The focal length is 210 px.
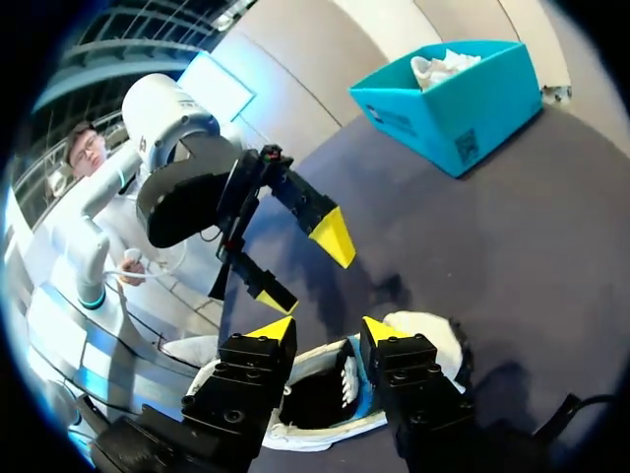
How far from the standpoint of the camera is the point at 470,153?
22.8 cm

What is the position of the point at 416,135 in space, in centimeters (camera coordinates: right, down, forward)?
(14.5, -17.6, 28.7)

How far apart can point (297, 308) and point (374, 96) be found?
0.410 m

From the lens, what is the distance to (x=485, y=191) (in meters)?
0.214

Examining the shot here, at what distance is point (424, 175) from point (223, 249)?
12.30 inches

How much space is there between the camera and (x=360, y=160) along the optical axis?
47.4cm

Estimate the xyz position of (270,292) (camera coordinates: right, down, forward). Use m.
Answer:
(-0.058, 0.049, 0.194)

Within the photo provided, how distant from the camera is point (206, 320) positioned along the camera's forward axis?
201.8cm

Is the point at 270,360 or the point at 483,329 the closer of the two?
the point at 270,360

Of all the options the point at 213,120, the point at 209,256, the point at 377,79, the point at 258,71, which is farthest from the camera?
the point at 258,71

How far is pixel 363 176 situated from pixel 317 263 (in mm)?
208

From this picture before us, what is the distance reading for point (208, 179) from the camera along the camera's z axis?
0.420 feet

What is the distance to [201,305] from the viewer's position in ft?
6.165

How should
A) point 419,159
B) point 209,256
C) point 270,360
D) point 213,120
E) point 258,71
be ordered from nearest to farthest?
point 270,360, point 213,120, point 419,159, point 209,256, point 258,71

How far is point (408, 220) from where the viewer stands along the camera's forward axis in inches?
11.24

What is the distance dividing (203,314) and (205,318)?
0.078 meters

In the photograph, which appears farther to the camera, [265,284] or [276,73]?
[276,73]

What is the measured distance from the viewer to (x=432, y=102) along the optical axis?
180 millimetres

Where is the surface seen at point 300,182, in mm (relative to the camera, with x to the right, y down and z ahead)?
(-20, -42, 140)

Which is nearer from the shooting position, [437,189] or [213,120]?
[213,120]

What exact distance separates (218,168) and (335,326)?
0.777 feet

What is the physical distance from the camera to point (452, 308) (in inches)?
7.15

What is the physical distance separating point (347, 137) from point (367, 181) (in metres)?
0.304
